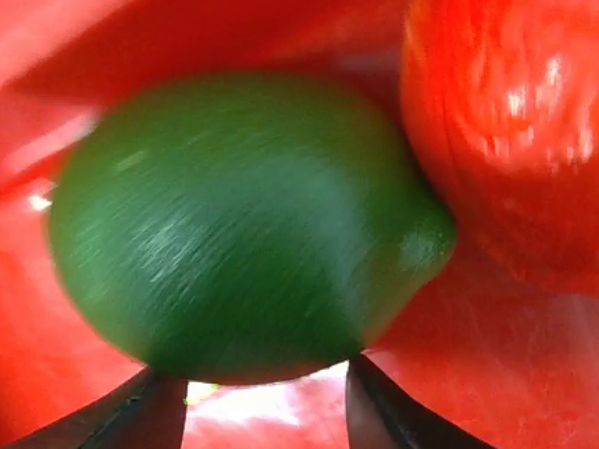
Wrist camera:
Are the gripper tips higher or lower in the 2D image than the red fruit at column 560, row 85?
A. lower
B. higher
A
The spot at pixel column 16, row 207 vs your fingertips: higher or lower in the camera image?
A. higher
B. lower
A
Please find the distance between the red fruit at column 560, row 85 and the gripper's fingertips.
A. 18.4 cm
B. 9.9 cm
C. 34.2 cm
B
